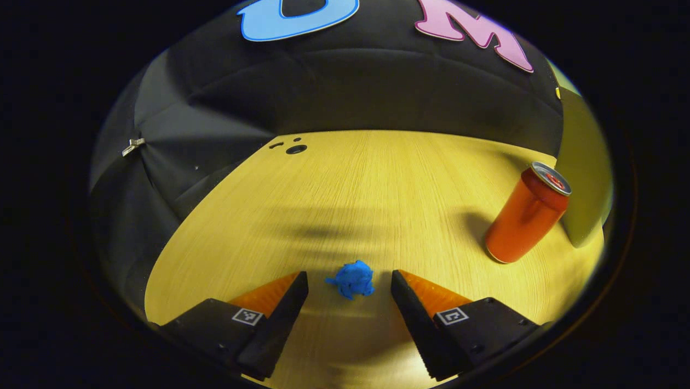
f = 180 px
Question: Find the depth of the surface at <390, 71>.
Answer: 280 mm

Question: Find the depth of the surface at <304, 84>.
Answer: 332 mm

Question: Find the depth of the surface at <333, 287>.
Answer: 134 mm

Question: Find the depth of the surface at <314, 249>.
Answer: 169 mm

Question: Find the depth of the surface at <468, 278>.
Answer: 118 mm

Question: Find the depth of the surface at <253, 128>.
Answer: 441 mm

